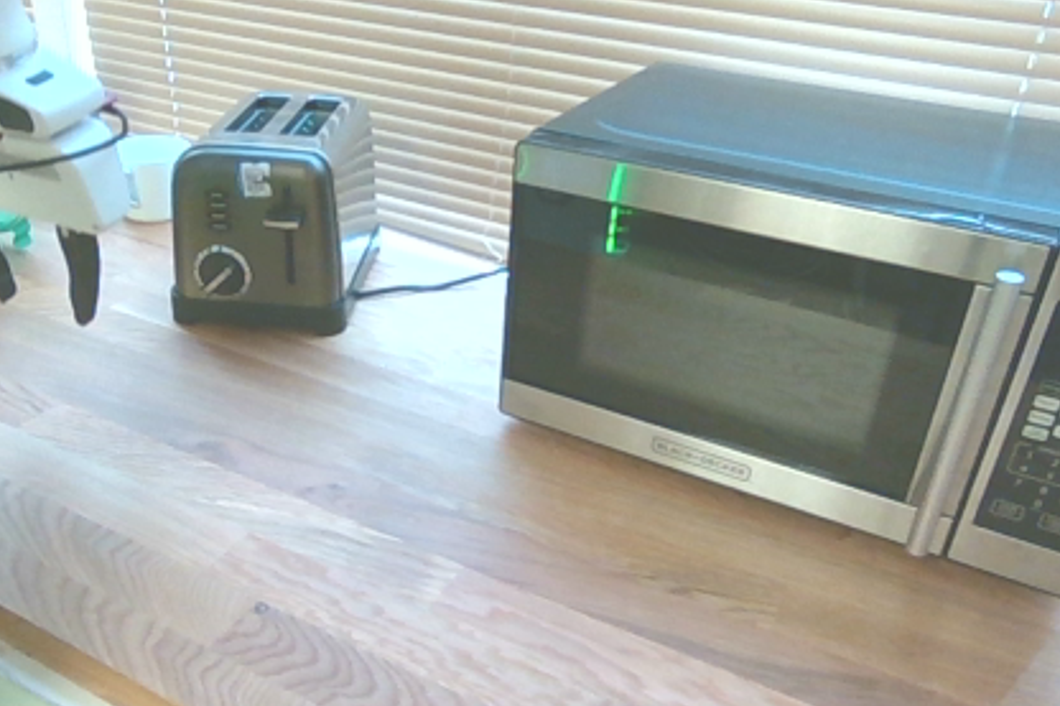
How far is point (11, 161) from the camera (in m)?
0.74
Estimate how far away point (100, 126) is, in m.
0.72
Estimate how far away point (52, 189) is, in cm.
73.4
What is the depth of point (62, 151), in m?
0.70
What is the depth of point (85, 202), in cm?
72.2
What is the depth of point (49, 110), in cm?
67.8
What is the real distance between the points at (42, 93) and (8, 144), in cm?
6.6
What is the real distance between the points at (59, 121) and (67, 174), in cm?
4.3
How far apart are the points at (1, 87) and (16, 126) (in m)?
0.03
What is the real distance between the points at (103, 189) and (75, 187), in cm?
1.9
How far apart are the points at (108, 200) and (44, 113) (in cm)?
7.7
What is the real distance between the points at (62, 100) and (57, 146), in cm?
3.1
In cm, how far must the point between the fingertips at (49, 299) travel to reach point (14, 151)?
14.9
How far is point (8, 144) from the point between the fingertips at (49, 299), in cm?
15.4
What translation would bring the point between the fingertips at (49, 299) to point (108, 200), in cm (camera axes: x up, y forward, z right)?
6.5, -11.3, 8.2
